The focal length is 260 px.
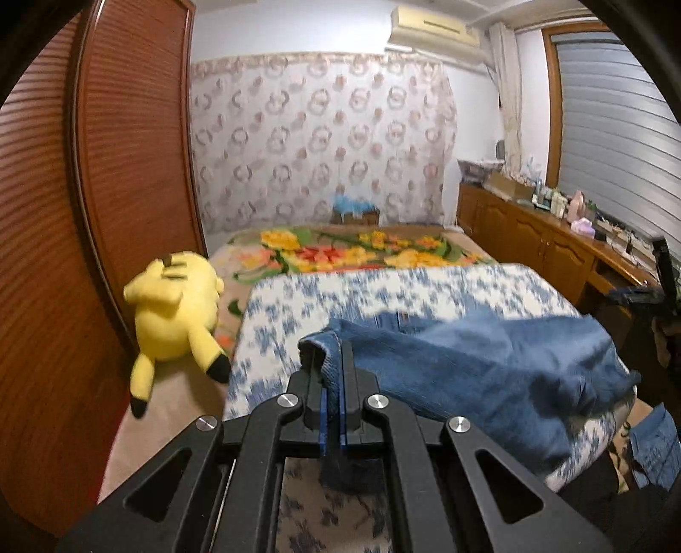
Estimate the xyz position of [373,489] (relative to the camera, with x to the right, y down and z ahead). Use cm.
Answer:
(3.4, 17.4, 17.4)

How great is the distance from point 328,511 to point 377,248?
117.9 cm

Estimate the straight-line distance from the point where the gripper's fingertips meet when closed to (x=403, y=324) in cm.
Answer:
19.2

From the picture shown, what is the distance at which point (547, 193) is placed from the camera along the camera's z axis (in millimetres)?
1346

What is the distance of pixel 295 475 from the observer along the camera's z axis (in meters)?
0.195

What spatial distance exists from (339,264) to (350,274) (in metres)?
0.606

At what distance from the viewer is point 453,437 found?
6.0 cm

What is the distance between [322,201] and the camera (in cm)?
200.8

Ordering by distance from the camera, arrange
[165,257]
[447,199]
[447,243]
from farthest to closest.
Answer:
[447,199]
[447,243]
[165,257]

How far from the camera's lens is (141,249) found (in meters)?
0.675

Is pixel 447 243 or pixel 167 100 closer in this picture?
pixel 167 100

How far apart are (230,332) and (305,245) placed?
0.715 meters

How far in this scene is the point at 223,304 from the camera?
75.7 centimetres

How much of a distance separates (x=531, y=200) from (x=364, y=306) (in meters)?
1.833

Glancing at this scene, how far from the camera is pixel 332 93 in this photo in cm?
159.6

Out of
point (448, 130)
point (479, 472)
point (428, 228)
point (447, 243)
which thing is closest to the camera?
point (479, 472)

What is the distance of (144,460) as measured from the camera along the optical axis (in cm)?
32.8

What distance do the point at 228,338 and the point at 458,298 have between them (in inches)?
21.37

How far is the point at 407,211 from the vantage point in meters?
2.099

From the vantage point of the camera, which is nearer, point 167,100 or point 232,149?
point 167,100

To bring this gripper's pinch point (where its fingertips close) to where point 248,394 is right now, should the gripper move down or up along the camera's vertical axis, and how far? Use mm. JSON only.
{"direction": "down", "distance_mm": 89}

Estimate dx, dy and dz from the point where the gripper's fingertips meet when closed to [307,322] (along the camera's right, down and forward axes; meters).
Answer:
(-0.039, 0.019, 0.255)

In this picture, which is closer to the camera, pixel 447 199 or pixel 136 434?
pixel 136 434

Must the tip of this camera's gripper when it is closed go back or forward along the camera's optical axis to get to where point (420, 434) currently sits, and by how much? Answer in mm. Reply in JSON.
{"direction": "back", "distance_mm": 68}

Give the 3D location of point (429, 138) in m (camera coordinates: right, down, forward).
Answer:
(0.780, -1.202, 1.813)

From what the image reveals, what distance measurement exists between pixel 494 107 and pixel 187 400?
9.360ft

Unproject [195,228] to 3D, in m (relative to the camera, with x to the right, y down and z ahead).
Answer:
(-0.646, -0.268, 1.090)
